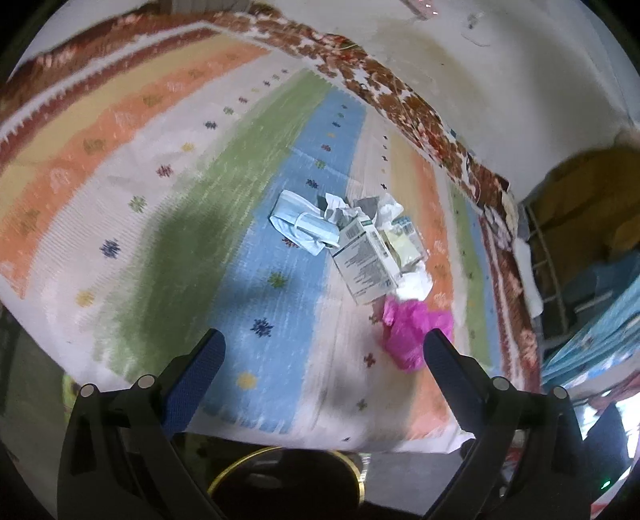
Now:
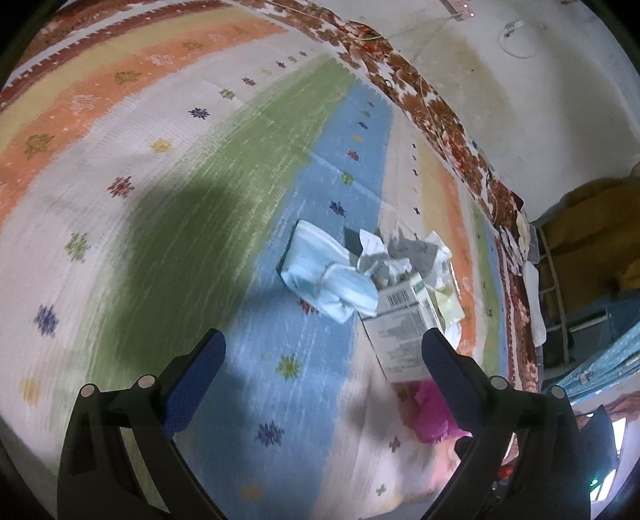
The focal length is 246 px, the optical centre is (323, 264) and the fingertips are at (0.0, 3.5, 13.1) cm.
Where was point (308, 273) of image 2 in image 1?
[287, 217]
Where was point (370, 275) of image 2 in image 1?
[335, 222]
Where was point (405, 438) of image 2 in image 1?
[379, 357]
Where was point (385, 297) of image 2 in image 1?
[344, 233]
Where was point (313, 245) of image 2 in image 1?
[292, 203]
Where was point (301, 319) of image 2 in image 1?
[285, 250]
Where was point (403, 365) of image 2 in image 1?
[366, 287]
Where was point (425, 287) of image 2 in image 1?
[373, 225]
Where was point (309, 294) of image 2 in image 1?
[289, 232]
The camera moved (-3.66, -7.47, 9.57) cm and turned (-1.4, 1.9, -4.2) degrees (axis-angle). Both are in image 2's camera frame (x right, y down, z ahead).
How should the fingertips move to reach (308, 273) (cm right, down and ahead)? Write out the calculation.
In image 1: (287, 217)
Lens distortion: small
With the camera's turn undone = (287, 217) rotated by (1.4, -1.9, 4.2) degrees = (282, 208)
Parallax in y = 208 - 273 = -65 px
Pixels from centre = 208 - 264 = -56 px
Depth = (focal length * move down - pixels from centre * move ahead) / parallax = (246 * (-7.47) - (-56) * 9.57) / (-65) = (-1837.62 - (-535.92)) / (-65) = -1301.7 / (-65) = 20.0 cm
Right of the camera = (x - centre x) * depth / focal length = (308 - 323) * 20.0 / 246 = -1.2 cm
Down from the camera = (y - centre y) * depth / focal length = (273 - 264) * 20.0 / 246 = 0.7 cm
Offset = (right, down, depth) - fingertips = (-1.2, 0.7, 20.0) - (0.0, 3.5, 13.1) = (-1.2, -2.8, 6.9) cm
Would the fingertips close on that exact spot? no
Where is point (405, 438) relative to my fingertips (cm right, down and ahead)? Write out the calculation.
In image 1: (379, 357)
Lens distortion: too large to triangulate
Estimated depth ≈ 21.9 cm
Right of the camera ≈ 9.3 cm
Down from the camera ≈ 19.9 cm
Offset = (right, down, depth) - fingertips = (9.3, 19.9, 21.9) - (0.0, 3.5, 13.1) = (9.3, 16.4, 8.8) cm
Would the fingertips close on that exact spot? no
